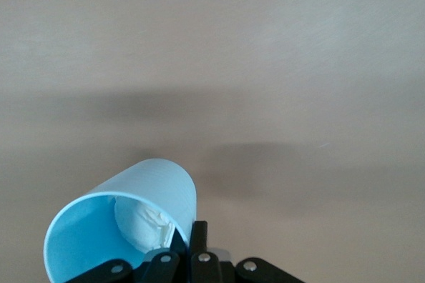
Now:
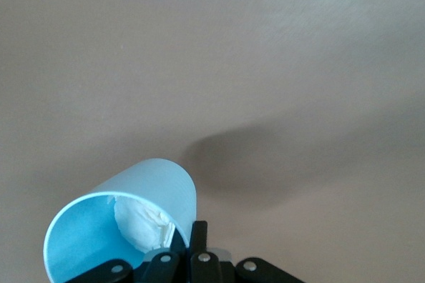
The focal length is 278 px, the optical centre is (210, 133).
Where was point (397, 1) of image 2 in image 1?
[185, 133]
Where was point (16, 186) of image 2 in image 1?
out of view
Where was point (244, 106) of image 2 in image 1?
[57, 165]
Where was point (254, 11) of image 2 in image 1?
[79, 99]
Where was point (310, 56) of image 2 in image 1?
[114, 147]
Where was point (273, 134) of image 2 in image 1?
[75, 193]
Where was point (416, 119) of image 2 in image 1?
hidden
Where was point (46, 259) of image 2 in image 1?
moved
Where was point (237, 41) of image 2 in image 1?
[61, 115]
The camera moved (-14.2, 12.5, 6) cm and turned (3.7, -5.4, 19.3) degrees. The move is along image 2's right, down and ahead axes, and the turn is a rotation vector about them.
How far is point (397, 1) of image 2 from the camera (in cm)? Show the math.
Match in image 1: (185, 133)
Lens distortion: small
Corrected for the turn = (185, 133) rotated by (-3.7, 5.4, -19.3) degrees = (215, 155)
Parallax in x = 215 - 397 = -182 px
Pixels from centre = 215 - 210 = 5 px
Depth = (focal length · move right - pixels from centre · move ahead) / parallax = (278 · (-14.2) - 5 · 6) / (-182) = (-3947.6 - 30) / (-182) = -3977.6 / (-182) = 21.9 cm
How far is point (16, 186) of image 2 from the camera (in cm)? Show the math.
Match in image 1: out of view, so can't triangulate
Depth ≈ 28.3 cm
